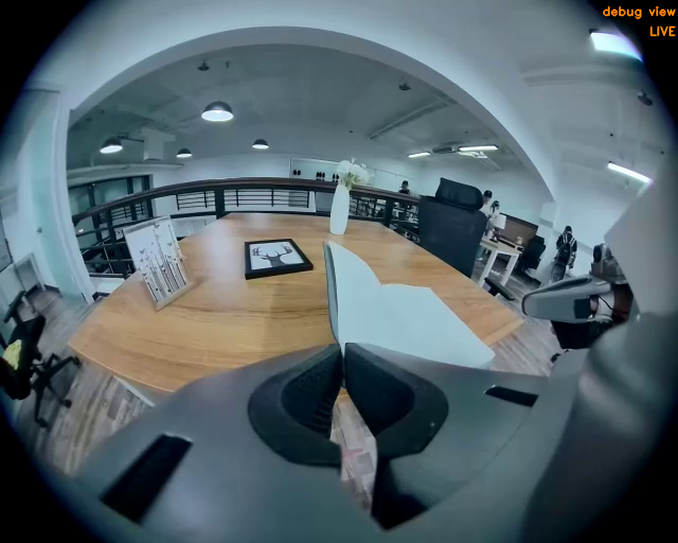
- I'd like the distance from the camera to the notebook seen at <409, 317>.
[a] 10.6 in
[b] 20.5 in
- [a] 10.6 in
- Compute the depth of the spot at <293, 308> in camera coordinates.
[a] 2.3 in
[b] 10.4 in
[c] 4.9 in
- [b] 10.4 in
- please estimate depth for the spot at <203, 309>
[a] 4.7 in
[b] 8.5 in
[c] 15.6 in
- [b] 8.5 in
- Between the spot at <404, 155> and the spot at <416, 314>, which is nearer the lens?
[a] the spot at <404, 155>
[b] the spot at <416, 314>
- [b] the spot at <416, 314>
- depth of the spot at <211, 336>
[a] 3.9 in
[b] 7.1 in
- [b] 7.1 in
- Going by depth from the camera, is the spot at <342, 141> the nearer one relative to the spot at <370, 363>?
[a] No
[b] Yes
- [a] No
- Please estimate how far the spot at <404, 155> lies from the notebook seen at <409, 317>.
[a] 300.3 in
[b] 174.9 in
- [a] 300.3 in
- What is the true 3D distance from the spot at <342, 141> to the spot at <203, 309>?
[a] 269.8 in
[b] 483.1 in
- [a] 269.8 in
